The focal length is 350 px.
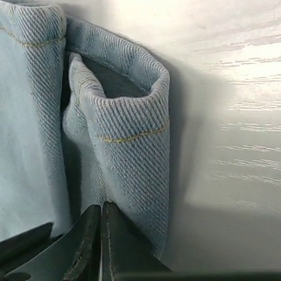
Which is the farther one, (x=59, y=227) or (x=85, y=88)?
(x=59, y=227)

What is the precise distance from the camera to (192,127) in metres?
0.104

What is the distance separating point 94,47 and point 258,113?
0.067 metres

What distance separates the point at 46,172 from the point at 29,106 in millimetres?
31

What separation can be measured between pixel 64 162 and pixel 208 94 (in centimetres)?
8.3

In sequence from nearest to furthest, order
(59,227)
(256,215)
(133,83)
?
(256,215)
(133,83)
(59,227)

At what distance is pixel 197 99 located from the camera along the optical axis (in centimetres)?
10.0

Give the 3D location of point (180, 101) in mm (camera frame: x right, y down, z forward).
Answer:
(12, -12, 105)

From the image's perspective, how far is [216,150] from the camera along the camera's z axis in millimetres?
99

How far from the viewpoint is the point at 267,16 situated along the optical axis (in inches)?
3.17

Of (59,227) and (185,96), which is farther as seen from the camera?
(59,227)

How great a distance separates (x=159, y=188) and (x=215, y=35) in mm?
50

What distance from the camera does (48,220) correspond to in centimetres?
17.3

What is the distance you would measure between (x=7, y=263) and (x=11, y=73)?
0.082 m

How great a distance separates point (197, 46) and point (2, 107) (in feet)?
0.397

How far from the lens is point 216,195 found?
102mm

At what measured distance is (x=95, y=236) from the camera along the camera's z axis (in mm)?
104

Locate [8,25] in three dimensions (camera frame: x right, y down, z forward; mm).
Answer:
(-52, -45, 132)

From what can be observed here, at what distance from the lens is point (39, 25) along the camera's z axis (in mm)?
124

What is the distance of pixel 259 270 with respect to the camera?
96mm

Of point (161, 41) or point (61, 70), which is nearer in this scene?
point (161, 41)

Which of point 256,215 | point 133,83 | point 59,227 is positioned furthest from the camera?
point 59,227

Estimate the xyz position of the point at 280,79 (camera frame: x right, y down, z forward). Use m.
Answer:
(0.031, -0.014, 0.081)
